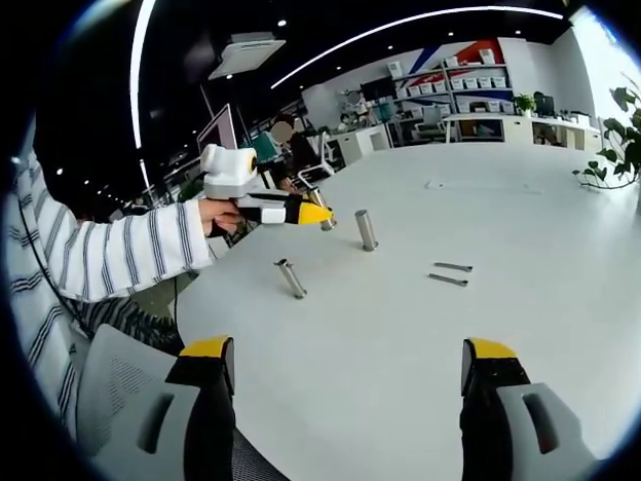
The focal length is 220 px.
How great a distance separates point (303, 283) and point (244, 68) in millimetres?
3966

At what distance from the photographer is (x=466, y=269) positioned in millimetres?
227

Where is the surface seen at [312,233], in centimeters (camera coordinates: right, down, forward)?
(-1.7, -1.5, 47.5)

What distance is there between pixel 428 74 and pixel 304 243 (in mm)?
5359

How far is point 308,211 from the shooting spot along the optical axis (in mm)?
292

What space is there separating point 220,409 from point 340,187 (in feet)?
2.276

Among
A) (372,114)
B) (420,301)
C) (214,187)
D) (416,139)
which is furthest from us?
(416,139)

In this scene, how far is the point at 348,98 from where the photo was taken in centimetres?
471.4

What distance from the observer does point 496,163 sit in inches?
18.31

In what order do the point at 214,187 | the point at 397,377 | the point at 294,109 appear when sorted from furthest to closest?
1. the point at 294,109
2. the point at 214,187
3. the point at 397,377

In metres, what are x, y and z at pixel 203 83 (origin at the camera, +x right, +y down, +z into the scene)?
(-0.497, -0.645, 0.628)

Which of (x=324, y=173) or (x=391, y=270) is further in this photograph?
(x=324, y=173)

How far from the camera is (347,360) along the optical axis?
7.69 inches

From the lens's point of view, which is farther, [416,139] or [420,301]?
[416,139]

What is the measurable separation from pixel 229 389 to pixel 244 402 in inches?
6.23

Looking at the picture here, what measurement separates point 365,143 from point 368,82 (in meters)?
1.271

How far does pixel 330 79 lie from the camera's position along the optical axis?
4737mm

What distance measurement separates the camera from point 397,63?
11.938 ft

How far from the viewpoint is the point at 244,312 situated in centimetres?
32.2

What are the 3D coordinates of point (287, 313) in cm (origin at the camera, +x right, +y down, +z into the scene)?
(-4.7, 10.1, 28.7)

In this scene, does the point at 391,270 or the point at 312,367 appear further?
the point at 391,270

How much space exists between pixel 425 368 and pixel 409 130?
209.57 inches

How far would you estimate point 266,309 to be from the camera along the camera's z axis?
0.310 meters
